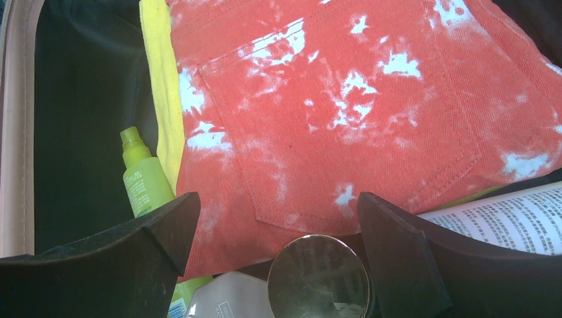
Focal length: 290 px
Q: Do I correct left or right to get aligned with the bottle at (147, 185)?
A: Left.
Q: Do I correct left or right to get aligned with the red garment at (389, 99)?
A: Right.
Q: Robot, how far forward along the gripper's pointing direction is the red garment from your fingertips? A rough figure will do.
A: 0.06 m.
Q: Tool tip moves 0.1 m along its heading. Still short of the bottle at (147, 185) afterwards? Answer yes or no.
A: No.
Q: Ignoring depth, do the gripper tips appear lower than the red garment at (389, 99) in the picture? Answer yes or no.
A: Yes.
